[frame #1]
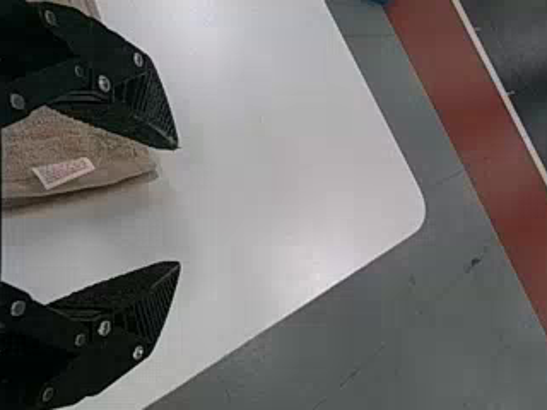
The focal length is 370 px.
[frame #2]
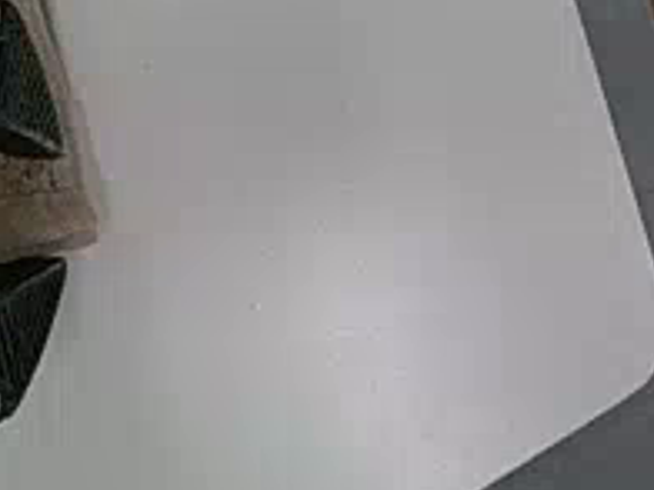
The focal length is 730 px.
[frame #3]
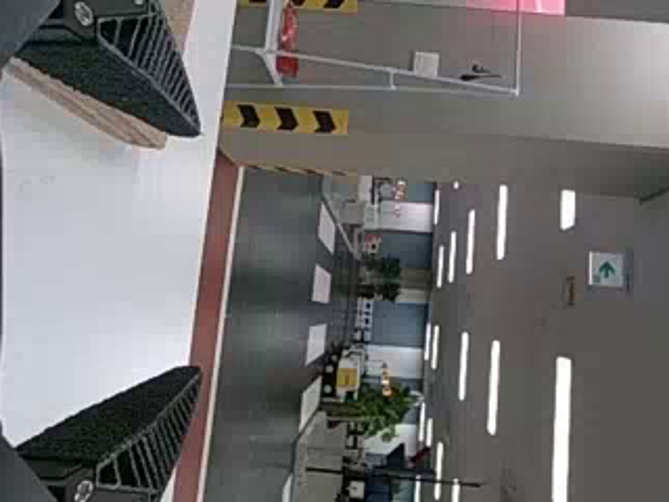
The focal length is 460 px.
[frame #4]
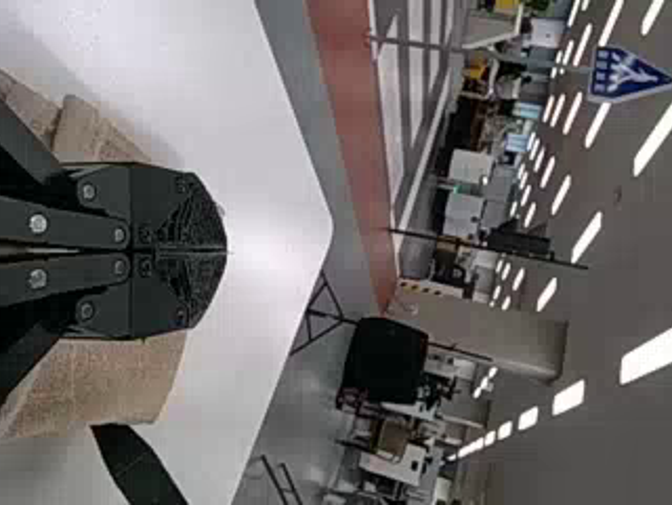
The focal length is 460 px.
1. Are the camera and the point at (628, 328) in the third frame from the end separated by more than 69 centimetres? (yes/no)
no
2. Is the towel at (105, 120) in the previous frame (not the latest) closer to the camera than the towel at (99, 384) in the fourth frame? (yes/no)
no
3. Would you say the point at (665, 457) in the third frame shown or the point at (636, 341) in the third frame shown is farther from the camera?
the point at (636, 341) in the third frame shown
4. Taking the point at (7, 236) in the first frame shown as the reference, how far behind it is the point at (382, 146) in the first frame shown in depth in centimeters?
17.1 centimetres
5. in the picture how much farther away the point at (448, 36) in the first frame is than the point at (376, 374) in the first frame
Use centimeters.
102.4 centimetres
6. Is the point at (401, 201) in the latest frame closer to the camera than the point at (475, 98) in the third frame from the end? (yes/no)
no
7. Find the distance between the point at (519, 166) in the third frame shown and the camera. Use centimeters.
250.1 centimetres
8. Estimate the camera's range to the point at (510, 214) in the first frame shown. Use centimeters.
196.8 centimetres
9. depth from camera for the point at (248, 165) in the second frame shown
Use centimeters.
25.0 centimetres
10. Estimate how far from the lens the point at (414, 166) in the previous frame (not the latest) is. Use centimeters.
269.9 centimetres
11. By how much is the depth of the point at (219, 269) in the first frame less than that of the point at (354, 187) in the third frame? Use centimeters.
690.7 centimetres
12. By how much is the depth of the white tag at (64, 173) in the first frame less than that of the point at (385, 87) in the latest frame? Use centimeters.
367.3 centimetres
